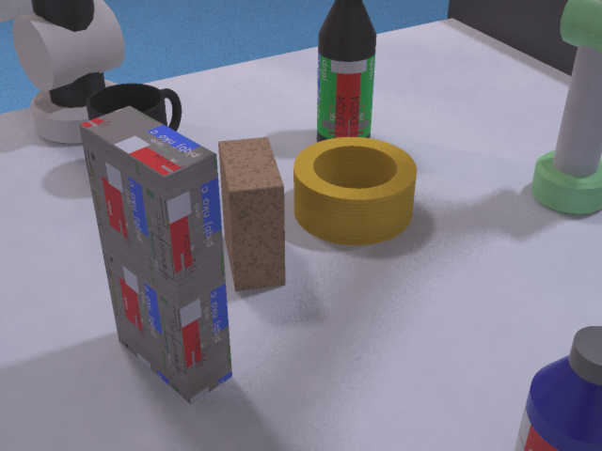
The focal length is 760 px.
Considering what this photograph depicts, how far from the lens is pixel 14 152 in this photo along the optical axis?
805 mm

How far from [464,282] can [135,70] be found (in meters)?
2.02

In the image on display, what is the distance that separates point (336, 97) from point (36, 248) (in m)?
0.32

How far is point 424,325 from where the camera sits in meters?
0.59

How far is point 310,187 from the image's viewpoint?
2.162ft

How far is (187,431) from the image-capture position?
50.1cm

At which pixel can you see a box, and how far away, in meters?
(162, 247), 0.452 meters

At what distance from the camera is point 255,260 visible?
1.982ft

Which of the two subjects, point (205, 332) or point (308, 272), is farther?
point (308, 272)

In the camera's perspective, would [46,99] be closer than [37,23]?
No

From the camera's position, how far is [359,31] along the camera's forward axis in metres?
0.73

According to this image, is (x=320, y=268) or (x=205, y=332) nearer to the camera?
(x=205, y=332)

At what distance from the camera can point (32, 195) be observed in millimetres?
736

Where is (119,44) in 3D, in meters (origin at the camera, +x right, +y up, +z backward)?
(-0.191, 0.191, -0.802)

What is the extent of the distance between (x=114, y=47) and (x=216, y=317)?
0.41 meters

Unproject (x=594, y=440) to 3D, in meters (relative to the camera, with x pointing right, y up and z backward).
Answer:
(0.147, -0.108, -0.382)

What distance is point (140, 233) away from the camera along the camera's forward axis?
0.47 metres

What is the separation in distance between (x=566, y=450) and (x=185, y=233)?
0.24 meters
